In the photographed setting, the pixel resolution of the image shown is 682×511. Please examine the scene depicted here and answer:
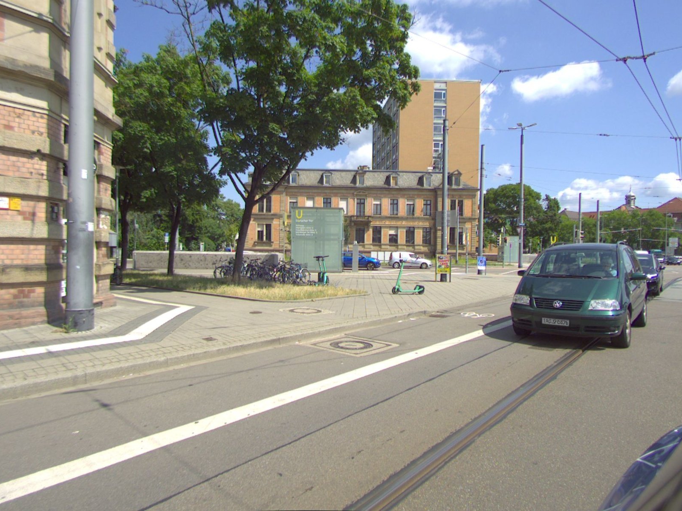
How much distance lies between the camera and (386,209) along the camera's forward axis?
65848mm

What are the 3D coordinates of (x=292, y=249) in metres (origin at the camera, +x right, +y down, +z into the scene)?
(-3.21, -0.37, 27.74)

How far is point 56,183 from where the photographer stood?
272 inches

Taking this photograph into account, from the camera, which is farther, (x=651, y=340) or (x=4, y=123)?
(x=651, y=340)

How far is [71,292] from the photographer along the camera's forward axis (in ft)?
20.5

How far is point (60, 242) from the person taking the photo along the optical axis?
22.7 ft

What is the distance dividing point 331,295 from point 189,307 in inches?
189

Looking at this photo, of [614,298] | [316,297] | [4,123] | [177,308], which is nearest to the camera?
[4,123]

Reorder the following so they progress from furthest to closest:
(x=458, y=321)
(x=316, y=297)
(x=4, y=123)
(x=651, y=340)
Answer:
(x=316, y=297)
(x=458, y=321)
(x=651, y=340)
(x=4, y=123)

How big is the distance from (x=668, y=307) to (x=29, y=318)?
15581mm

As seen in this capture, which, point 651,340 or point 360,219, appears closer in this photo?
point 651,340

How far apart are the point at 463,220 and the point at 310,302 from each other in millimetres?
58135

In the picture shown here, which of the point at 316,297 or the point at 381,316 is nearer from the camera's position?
the point at 381,316

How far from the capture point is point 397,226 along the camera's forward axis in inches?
2609

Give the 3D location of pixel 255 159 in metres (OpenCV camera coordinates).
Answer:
(-3.16, -3.39, 15.34)

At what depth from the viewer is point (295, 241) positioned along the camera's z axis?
27747 millimetres

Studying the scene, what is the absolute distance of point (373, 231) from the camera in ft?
236

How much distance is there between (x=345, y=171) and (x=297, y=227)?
1655 inches

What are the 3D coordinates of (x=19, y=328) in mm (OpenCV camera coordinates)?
(-5004, 1101, 6253)

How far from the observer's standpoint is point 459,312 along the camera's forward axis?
1104cm

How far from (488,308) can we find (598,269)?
11.8 ft

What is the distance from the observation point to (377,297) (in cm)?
1308

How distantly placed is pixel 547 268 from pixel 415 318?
9.81 ft
